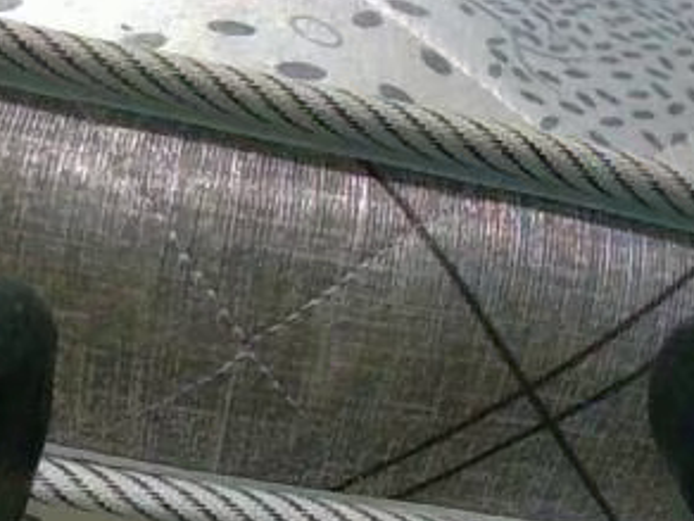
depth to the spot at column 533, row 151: 17 cm.
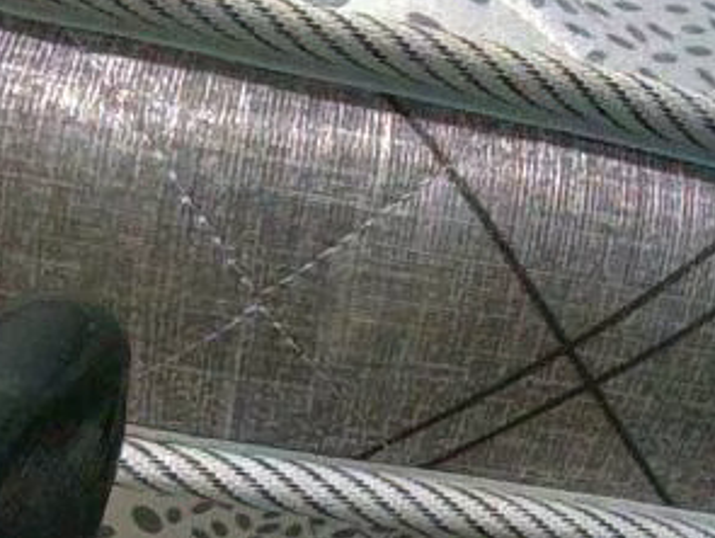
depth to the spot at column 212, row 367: 16 cm.
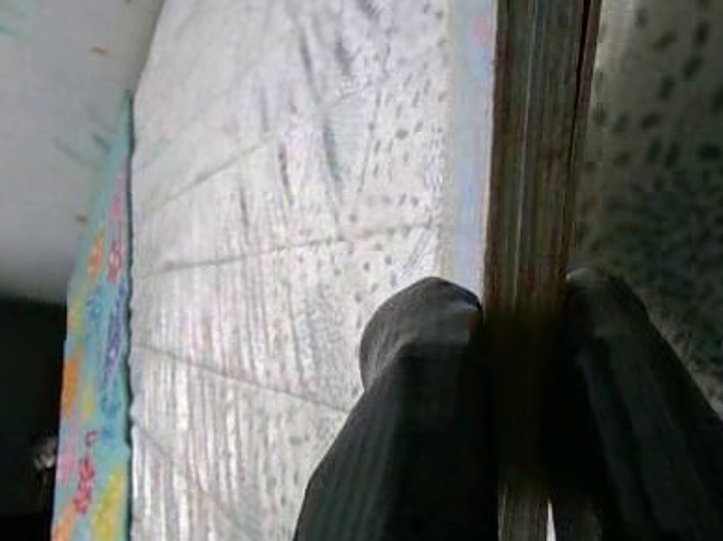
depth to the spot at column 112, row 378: 111 cm.
